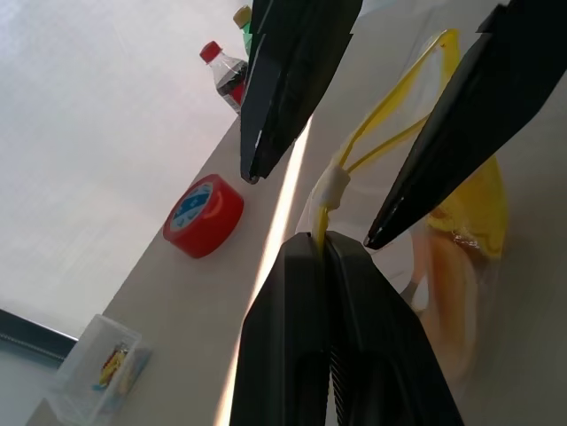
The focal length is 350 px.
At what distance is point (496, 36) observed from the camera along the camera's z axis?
6.4 centimetres

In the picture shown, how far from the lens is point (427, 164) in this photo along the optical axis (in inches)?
2.95

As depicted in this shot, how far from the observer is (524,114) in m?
0.067

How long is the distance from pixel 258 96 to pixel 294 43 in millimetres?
13

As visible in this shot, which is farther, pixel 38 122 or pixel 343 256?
pixel 38 122

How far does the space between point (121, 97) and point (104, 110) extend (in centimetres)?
5.0

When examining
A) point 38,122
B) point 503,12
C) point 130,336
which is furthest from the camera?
point 38,122

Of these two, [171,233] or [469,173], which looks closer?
[469,173]

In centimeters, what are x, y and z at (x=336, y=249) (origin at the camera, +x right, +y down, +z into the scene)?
(1.3, 0.8, 8.2)

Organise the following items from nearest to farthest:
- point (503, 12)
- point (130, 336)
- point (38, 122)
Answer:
point (503, 12) → point (130, 336) → point (38, 122)

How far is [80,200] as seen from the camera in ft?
2.433

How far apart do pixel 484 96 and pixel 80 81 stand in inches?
33.00

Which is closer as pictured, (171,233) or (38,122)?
(171,233)

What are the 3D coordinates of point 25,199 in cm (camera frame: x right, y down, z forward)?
(-50.6, -3.2, 68.5)

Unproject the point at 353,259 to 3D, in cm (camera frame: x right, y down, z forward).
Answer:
(1.6, 1.0, 7.7)

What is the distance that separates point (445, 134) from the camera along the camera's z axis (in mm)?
72

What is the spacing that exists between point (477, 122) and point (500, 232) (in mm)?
151

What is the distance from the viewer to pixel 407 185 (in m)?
0.079

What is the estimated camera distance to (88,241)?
758mm

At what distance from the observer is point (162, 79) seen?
825mm

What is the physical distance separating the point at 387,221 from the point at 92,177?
2.627ft

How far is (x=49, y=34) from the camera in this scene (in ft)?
2.228

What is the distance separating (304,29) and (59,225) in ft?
2.630
